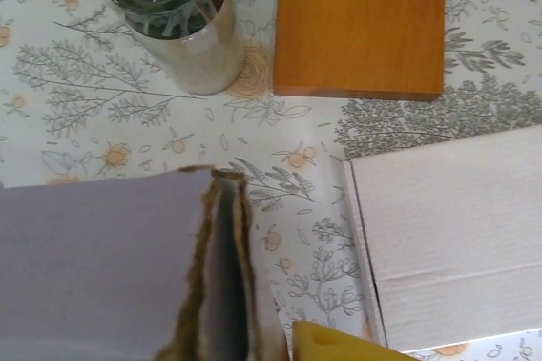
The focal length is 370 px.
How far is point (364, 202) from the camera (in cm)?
24.2
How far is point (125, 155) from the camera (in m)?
0.282
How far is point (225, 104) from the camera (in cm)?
28.2
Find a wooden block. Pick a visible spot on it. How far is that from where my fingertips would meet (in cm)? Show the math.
Where the fingertips would meet: at (279, 339), depth ≈ 9.3 cm
Wooden block: at (358, 31), depth ≈ 26.4 cm
Ahead = object depth − fingertip depth = 26.4 − 9.3 = 17.1 cm
Right of the fingertips ≈ 5.8 cm
Down from the fingertips ≈ -15.4 cm
Distance = √(ahead² + right² + down²) = √(17.1² + 5.8² + (-15.4)²) = 23.7 cm
